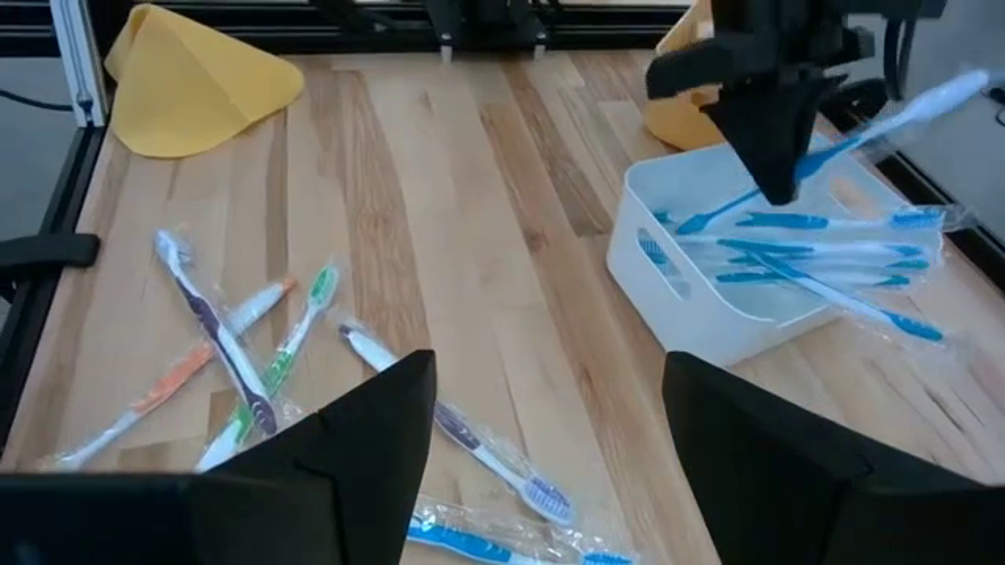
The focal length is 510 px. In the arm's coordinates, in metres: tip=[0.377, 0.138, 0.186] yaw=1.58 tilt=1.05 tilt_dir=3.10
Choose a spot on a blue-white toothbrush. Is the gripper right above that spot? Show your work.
Blue-white toothbrush: pixel (913, 327)
Going straight down, the gripper lands at: (484, 562)
Gap right in the picture ≈ 0.243 m
Gap up in the picture ≈ 0.114 m
Picture right, in the arm's axes = (cos(yaw), sin(yaw)) = (cos(1.58), sin(1.58)) = (-0.009, 1.000)
Picture up, in the arm's axes = (-sin(yaw), cos(yaw)) = (-1.000, -0.009)
Move = gap right × picture right + gap up × picture up = 0.243 × (-0.009, 1.000) + 0.114 × (-1.000, -0.009) = (-0.116, 0.242) m
Target = tip + move = (0.377, 0.138) + (-0.116, 0.242) = (0.261, 0.380) m
Distance to move = √((-0.116)² + 0.242²) = 0.268 m
Lined up (within 0.02 m)? 0.268 ≥ 0.02, so no
